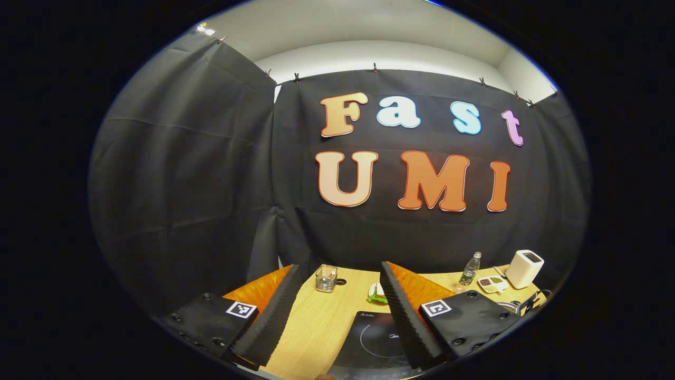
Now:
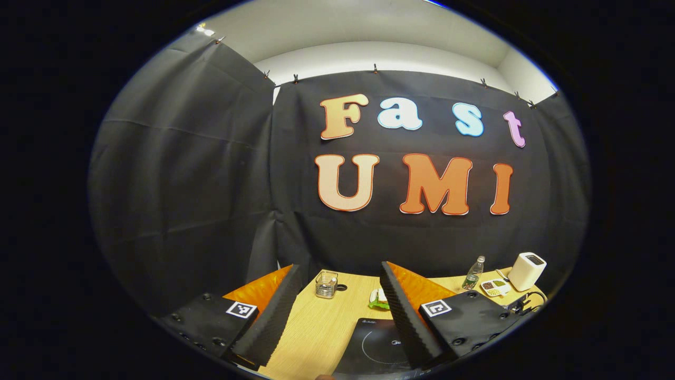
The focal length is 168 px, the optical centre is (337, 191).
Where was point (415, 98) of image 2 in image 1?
[414, 97]
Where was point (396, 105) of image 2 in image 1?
[395, 104]
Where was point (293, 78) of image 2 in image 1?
[294, 77]
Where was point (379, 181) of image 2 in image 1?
[378, 178]
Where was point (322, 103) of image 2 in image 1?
[323, 102]
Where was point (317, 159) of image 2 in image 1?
[318, 156]
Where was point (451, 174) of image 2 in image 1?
[448, 171]
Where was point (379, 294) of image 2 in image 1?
[377, 288]
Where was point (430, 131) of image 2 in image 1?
[428, 129]
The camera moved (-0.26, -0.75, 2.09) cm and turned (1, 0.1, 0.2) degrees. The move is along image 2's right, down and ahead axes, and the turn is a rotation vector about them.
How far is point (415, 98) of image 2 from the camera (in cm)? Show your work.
Same point in image 1: (414, 97)
Lens distortion: too large to triangulate
Depth ≈ 67.3 cm
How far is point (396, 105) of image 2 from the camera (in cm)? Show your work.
Same point in image 1: (395, 104)
Lens distortion: too large to triangulate
Depth ≈ 71.3 cm
